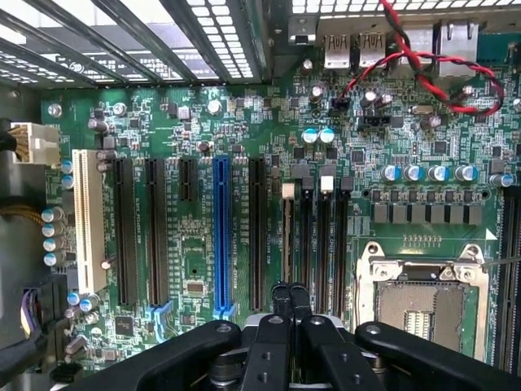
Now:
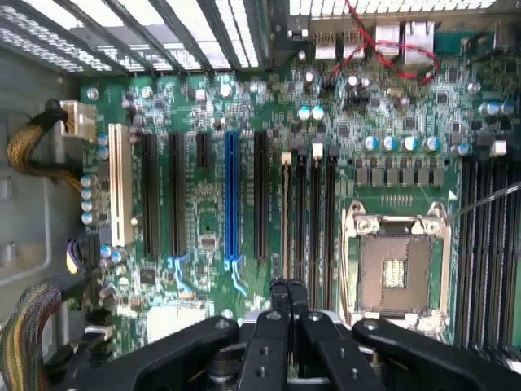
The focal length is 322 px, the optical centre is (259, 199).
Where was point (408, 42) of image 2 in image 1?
[444, 49]
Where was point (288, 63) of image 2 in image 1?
[290, 73]
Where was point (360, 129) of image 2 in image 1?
[378, 155]
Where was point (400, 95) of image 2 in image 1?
[429, 114]
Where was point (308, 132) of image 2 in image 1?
[314, 158]
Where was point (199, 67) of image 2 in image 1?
[181, 77]
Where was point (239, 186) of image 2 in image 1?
[232, 223]
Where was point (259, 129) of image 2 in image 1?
[255, 154]
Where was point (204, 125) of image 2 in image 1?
[189, 149]
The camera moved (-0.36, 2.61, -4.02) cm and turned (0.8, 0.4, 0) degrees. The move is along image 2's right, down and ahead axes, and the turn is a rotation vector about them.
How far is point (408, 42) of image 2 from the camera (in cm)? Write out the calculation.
Same point in image 1: (444, 49)
Lens distortion: small
Without the rotation = (444, 49) rotated by (-0.8, -0.4, 0) degrees = (440, 55)
Disparity in x = 440 - 408 = 32 px
Pixels from centre = 440 - 259 = 181 px
Depth = (focal length × move right - pixels from centre × move ahead) / disparity = (322 × (-0.36) - 181 × (-4.02)) / 32 = (-115.92 - (-727.62)) / 32 = 611.7 / 32 = 19.1 cm
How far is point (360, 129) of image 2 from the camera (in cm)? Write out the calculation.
Same point in image 1: (378, 155)
Lens distortion: small
Without the rotation = (378, 155) rotated by (-0.8, -0.4, 0) degrees = (375, 160)
Disparity in y = 160 - 129 = 31 px
Pixels from centre = 160 - 199 = -39 px
Depth = (focal length × move down - pixels from centre × move ahead) / disparity = (322 × 2.61 - (-39) × (-4.02)) / 31 = (840.42 - 156.78) / 31 = 683.64 / 31 = 22.1 cm
